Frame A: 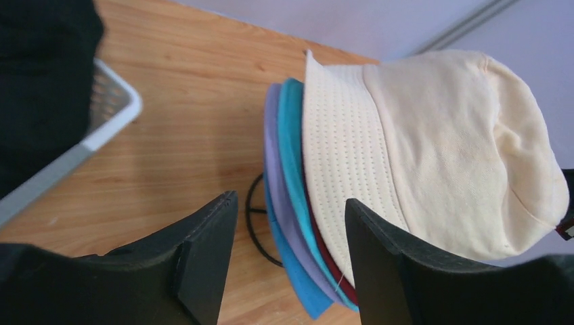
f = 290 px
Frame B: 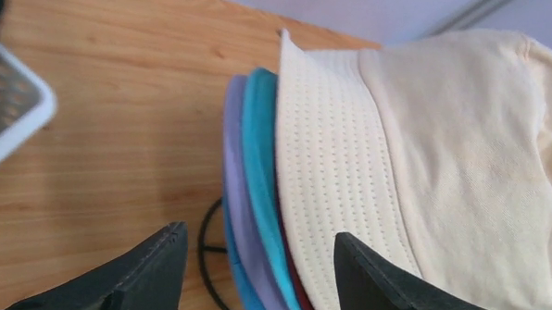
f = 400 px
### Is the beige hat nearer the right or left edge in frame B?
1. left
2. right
2. right

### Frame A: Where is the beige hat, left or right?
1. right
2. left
1. right

